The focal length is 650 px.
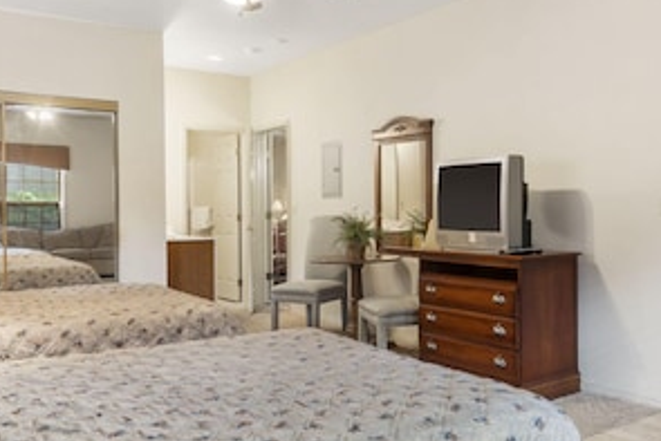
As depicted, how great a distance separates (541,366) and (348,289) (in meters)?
1.98

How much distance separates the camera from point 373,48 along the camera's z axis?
18.2ft

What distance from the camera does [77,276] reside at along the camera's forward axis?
476cm

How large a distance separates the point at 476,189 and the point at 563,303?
2.86 ft

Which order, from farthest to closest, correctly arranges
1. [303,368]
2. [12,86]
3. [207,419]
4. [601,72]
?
[12,86] > [601,72] > [303,368] > [207,419]

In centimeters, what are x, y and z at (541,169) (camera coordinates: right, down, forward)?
(138, -34, 413)

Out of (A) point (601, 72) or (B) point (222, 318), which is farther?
(A) point (601, 72)

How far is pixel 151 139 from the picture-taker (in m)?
5.39

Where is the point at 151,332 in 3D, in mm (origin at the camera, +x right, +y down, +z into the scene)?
(-806, 510, 3047)

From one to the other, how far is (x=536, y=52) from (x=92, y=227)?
3508mm

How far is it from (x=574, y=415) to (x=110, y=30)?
4.37 metres

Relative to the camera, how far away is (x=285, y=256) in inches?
293

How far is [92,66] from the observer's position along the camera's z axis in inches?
205

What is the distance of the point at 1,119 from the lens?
15.9 feet

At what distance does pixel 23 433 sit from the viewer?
1538 mm

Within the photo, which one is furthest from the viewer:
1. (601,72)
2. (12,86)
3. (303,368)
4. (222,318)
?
(12,86)

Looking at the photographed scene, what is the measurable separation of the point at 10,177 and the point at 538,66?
149 inches

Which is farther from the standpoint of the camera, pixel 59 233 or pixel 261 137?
pixel 261 137

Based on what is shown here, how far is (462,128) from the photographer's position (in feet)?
15.5

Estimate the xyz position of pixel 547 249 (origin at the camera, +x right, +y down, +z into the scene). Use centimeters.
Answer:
(140, 19, 408)

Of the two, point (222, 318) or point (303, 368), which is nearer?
point (303, 368)

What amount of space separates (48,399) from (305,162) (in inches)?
192

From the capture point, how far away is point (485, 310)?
3832 mm
